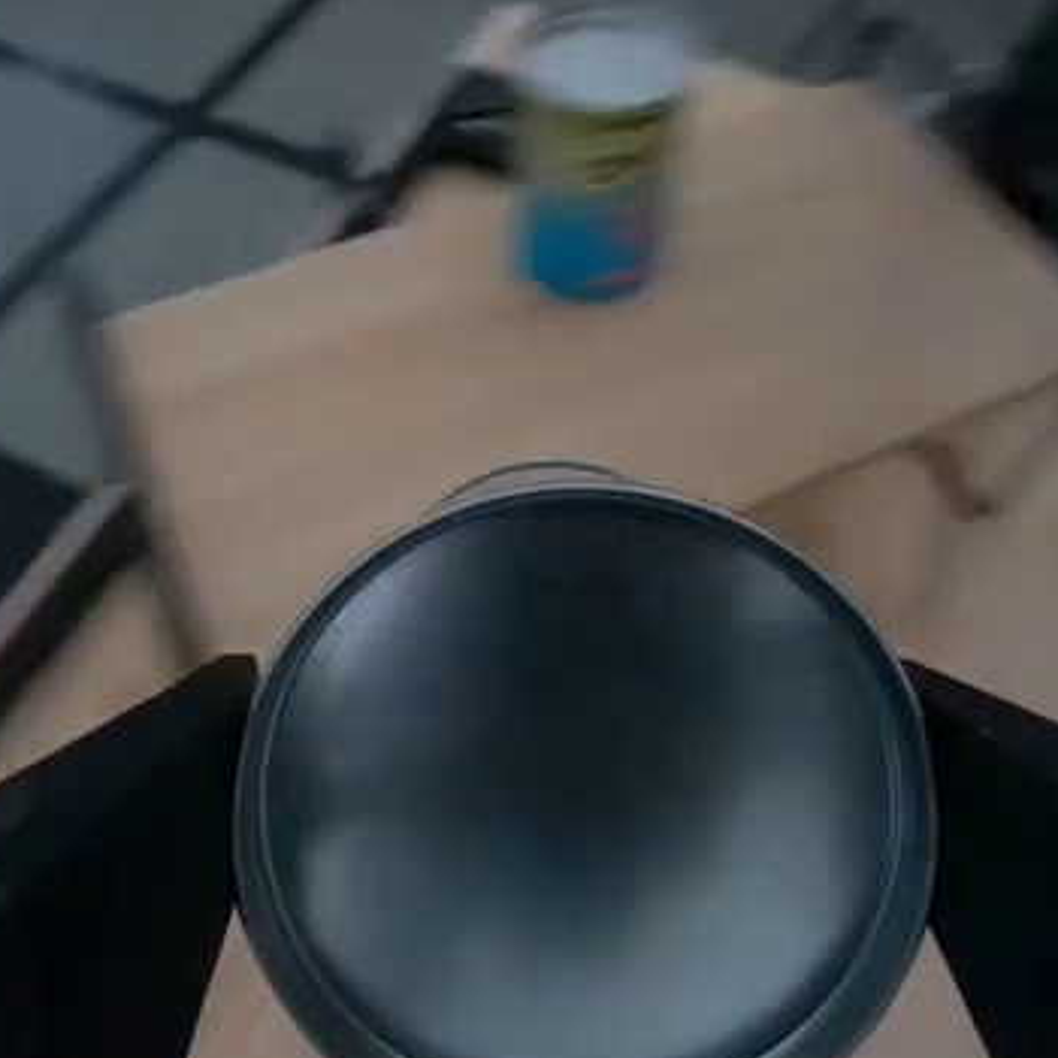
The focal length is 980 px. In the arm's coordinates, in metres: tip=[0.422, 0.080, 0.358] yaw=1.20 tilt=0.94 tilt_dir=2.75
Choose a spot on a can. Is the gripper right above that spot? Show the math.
Can: pixel (578, 784)
Spot straight below the gripper: (586, 716)
Gap right in the image ~ -0.002 m
Gap up in the image ~ -0.011 m
Image right, in the arm's axes = (cos(yaw), sin(yaw)) = (cos(1.20), sin(1.20)) = (0.362, 0.932)
Image up, in the arm's axes = (-sin(yaw), cos(yaw)) = (-0.932, 0.362)
Move = gap right * image right + gap up * image up = -0.002 * (0.362, 0.932) + (-0.011) * (-0.932, 0.362) = (0.010, -0.006) m
Target = tip + move = (0.422, 0.080) + (0.010, -0.006) = (0.432, 0.074) m
Length of the move = sqrt(0.010**2 + (-0.006)**2) = 0.012 m
Lined up (within 0.02 m)? 0.012 < 0.02, so yes
